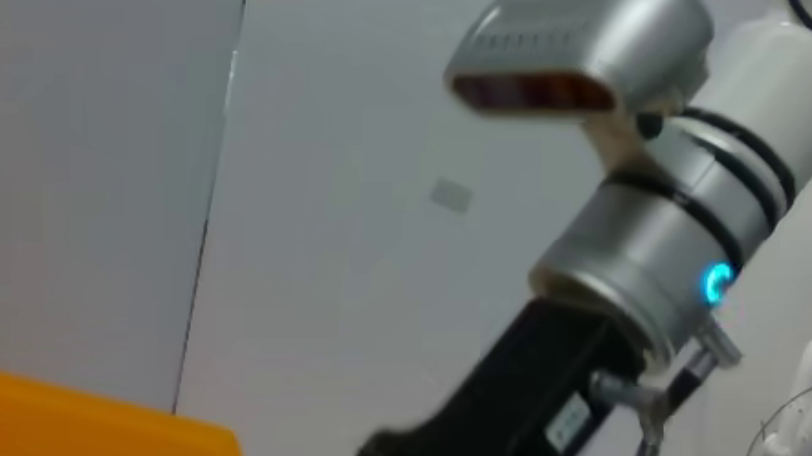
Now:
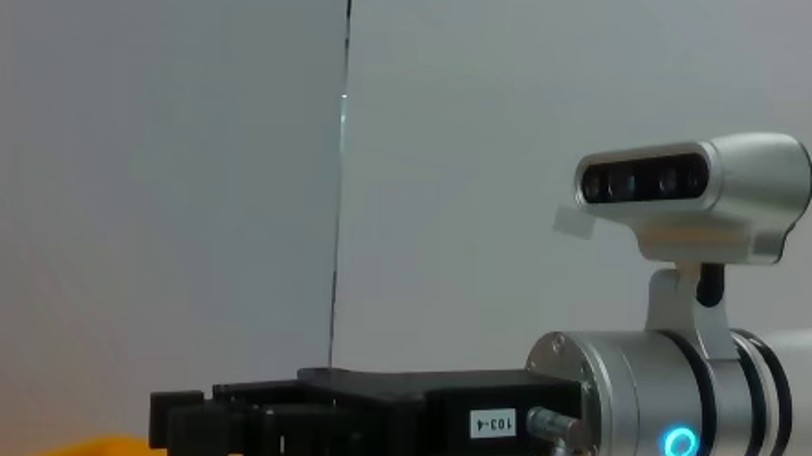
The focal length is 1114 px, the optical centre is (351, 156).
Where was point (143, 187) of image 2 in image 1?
[14, 107]
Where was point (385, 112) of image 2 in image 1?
[278, 65]
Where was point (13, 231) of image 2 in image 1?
out of view
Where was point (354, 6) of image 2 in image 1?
out of view
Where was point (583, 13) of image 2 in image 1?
out of view
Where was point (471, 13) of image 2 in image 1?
out of view
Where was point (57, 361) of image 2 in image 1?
out of view
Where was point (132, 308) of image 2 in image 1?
out of view
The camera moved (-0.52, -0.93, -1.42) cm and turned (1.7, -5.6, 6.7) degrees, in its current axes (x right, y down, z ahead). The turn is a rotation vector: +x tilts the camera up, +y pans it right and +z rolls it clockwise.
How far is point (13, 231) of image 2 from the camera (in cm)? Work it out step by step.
In image 1: out of view, so can't triangulate
Estimated depth ~ 57.6 cm
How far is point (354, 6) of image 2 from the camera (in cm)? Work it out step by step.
In image 1: out of view, so can't triangulate
Estimated depth ~ 95.5 cm
